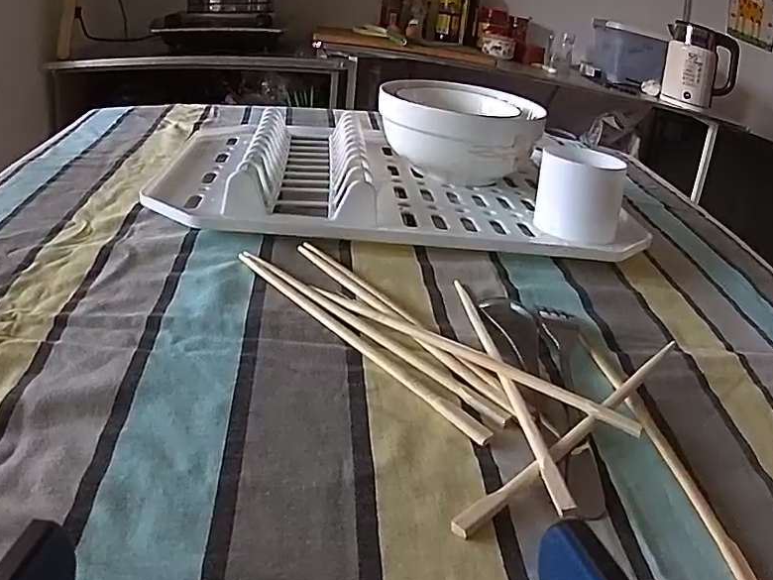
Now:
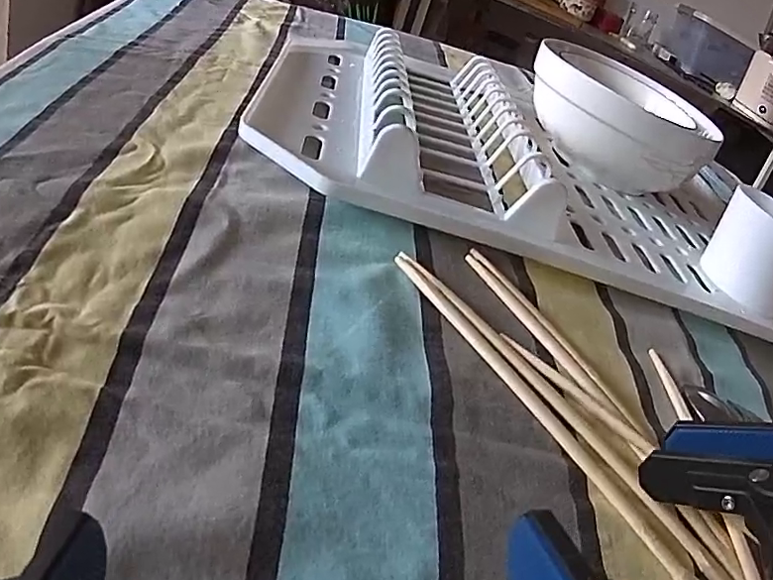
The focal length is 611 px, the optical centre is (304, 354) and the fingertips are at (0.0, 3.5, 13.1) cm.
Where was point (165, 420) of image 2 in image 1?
[77, 351]
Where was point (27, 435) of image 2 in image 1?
out of view
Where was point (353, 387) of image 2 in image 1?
[192, 323]
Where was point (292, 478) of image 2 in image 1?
[145, 368]
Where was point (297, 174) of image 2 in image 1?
[177, 220]
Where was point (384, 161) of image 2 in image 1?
[235, 197]
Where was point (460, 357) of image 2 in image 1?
[274, 301]
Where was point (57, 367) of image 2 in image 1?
[18, 336]
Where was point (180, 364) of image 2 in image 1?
[89, 326]
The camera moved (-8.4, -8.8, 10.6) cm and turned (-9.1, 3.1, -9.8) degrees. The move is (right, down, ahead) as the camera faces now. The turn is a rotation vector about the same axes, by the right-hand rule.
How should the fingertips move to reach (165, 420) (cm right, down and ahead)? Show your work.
In image 1: (77, 351)
Lens distortion: small
Corrected for the turn = (77, 351) rotated by (9.1, -3.1, 9.8) degrees = (46, 209)
Shift in y = 209 − 420 = -211 px
Pixels from centre = 209 − 354 = -145 px
Depth = (focal length × move down − pixels from centre × move ahead) / shift = (611 × (-8.8) − (-145) × 10.6) / (-211) = (-5376.8 − (-1537)) / (-211) = -3839.8 / (-211) = 18.2 cm
Right of the camera = (x − centre x) × depth / focal length = (165 − 304) × 18.2 / 611 = -4.1 cm
Down from the camera = (y − centre y) × depth / focal length = (420 − 354) × 18.2 / 611 = 2.0 cm
From the fingertips = (right, down, depth) − fingertips = (-4.1, 2.0, 18.2) − (0.0, 3.5, 13.1) = (-4.1, -1.5, 5.1) cm
Between the fingers? no
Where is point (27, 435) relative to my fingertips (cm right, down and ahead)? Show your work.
In image 1: out of view, so can't triangulate
Estimated depth ≈ 16.1 cm
Right of the camera ≈ -7.9 cm
Down from the camera ≈ 2.3 cm
From the fingertips = (right, down, depth) − fingertips = (-7.9, 2.3, 16.1) − (0.0, 3.5, 13.1) = (-7.9, -1.2, 3.0) cm
Between the fingers? no
